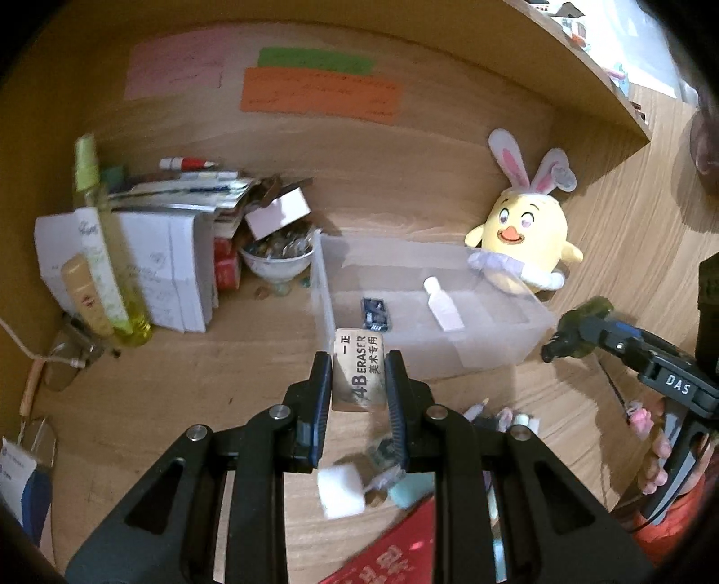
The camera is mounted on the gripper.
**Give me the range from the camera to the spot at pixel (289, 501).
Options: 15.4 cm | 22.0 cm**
15.4 cm

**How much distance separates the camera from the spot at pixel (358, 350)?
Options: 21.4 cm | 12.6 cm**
12.6 cm

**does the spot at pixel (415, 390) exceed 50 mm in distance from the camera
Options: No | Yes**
Yes

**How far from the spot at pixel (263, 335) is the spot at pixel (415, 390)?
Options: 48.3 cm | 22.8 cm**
22.8 cm

